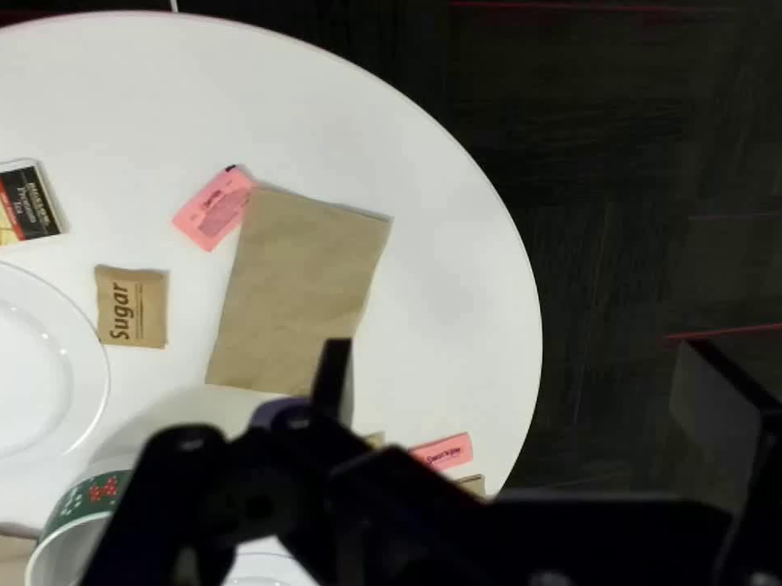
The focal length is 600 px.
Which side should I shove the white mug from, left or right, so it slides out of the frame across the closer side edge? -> right
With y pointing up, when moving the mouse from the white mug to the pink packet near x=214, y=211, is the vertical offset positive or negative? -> positive
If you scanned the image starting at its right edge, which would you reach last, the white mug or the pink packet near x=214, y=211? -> the white mug
